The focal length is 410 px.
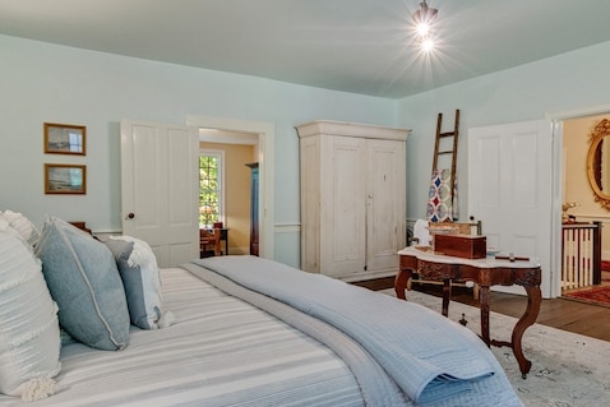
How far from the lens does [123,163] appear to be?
4014mm

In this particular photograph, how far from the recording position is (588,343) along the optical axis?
2.94 metres

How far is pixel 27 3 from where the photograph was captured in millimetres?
3073

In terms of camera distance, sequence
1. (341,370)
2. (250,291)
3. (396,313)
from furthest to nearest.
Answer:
1. (250,291)
2. (396,313)
3. (341,370)

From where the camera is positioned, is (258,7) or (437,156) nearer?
(258,7)

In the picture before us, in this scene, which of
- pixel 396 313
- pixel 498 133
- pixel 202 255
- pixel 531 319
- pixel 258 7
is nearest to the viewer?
pixel 396 313

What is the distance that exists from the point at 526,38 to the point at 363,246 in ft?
9.37

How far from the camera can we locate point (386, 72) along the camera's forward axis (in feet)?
15.8

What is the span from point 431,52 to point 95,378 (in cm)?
421

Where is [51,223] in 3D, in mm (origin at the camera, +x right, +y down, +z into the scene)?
(-771, 63, 1239)

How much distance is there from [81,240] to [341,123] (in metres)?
4.13

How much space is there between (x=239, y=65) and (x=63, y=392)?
13.5 feet

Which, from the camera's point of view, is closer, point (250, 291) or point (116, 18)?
point (250, 291)

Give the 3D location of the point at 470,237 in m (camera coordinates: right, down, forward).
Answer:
(1.04, 0.22, 2.56)

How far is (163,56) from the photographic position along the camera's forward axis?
4242mm

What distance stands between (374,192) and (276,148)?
1411 mm

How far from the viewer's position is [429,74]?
4968 millimetres

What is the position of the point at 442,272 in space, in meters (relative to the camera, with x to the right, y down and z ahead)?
(0.87, 0.44, 2.57)

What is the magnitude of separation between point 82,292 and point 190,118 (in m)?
3.66

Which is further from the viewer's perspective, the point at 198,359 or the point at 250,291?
the point at 250,291

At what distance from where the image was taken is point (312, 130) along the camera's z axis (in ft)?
16.7

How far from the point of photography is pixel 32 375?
926 millimetres

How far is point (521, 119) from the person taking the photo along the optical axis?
4649mm
